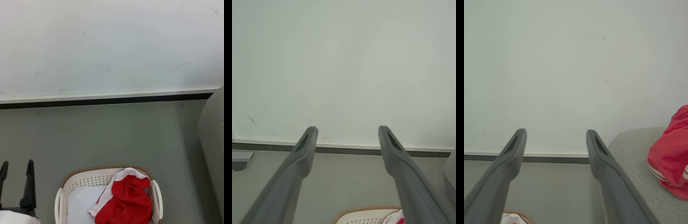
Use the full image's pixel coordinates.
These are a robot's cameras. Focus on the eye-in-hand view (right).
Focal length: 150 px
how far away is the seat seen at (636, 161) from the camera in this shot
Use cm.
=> The camera is 34.9 centimetres from the seat seen at (636, 161).
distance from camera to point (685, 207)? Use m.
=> 0.232 metres, roughly.
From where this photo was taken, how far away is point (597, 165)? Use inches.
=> The camera is 3.3 inches from point (597, 165).
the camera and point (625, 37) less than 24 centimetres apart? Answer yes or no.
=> No
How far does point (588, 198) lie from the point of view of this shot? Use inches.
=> It's roughly 24.3 inches from the lens.
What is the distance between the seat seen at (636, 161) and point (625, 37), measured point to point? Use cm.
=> About 44.8 centimetres.
